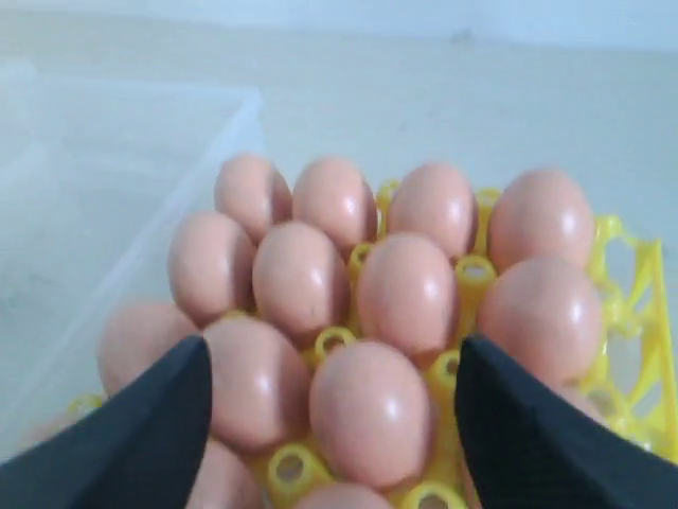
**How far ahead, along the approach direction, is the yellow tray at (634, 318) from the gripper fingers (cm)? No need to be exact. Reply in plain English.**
Roughly 9 cm ahead of the tips.

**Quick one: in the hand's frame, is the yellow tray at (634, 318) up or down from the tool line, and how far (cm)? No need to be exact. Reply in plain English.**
Move the gripper 4 cm down.

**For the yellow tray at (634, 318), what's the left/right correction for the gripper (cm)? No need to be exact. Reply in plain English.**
Roughly 13 cm right.

